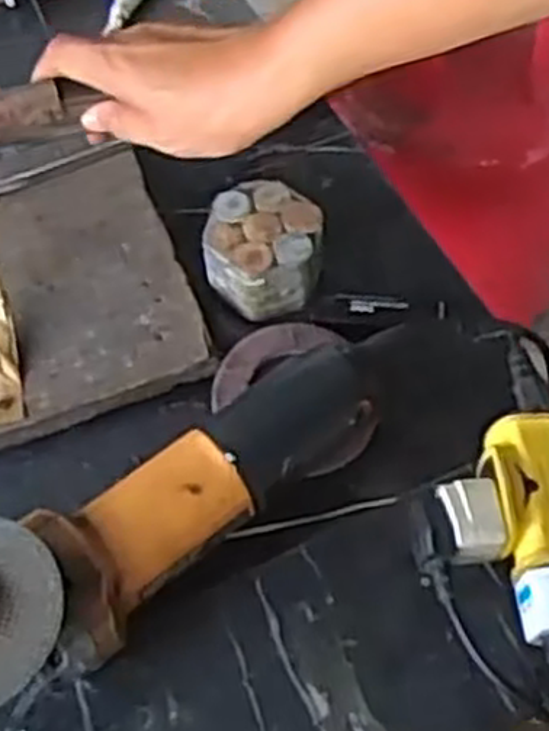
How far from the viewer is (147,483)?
53.6 centimetres

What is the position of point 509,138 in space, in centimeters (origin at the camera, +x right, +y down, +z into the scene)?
(22.4, -21.8, 99.6)

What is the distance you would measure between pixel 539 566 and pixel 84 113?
13.29 inches

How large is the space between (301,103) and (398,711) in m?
0.304

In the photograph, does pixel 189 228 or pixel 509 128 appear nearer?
pixel 189 228

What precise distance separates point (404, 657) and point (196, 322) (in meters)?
0.228

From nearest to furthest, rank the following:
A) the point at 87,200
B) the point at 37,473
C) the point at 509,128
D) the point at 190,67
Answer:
the point at 190,67, the point at 37,473, the point at 87,200, the point at 509,128

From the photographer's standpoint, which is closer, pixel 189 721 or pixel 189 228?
pixel 189 721

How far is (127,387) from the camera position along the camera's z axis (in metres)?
0.625

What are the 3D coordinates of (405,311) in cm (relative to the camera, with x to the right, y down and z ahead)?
(8.1, -3.4, 64.9)

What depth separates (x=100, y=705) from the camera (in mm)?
547

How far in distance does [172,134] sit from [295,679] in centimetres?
28.6

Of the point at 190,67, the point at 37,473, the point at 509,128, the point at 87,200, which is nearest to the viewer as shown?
the point at 190,67

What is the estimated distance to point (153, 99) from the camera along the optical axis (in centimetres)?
52.5

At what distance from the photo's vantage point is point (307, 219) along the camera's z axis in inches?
25.42

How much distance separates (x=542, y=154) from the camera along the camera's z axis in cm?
100.5

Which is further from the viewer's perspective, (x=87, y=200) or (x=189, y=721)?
(x=87, y=200)

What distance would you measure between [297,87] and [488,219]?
21.86 inches

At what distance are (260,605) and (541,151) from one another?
0.607 meters

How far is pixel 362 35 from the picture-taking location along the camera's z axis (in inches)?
18.71

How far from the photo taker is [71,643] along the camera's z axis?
0.504m

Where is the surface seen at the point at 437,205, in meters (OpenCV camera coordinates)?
(0.158, -0.156, 1.010)

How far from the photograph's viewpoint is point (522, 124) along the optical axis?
99.5 centimetres
